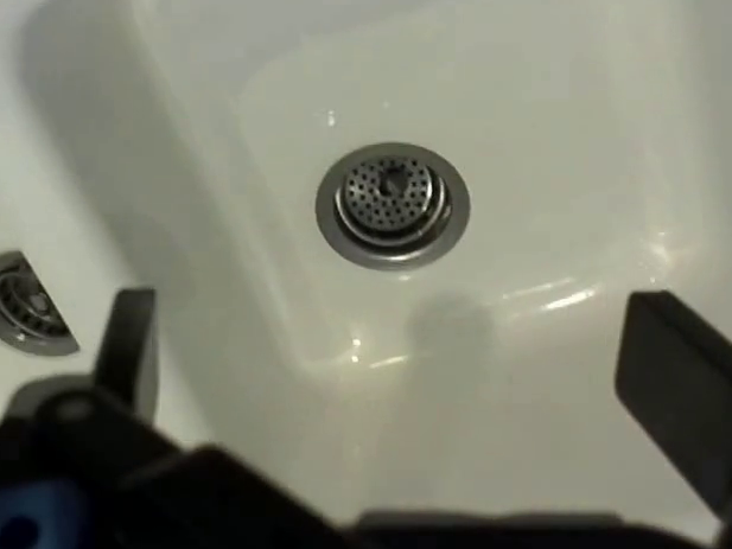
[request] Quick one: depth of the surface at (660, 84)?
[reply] Approx. 59.5 cm
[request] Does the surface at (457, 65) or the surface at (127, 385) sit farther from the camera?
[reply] The surface at (457, 65)
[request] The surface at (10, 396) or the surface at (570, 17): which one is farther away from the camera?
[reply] The surface at (10, 396)
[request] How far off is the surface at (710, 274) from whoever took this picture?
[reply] Approx. 64.8 cm
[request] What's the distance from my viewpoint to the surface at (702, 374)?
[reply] Approx. 14.4 cm
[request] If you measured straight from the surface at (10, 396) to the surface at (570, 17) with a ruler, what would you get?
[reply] Approx. 57.6 cm
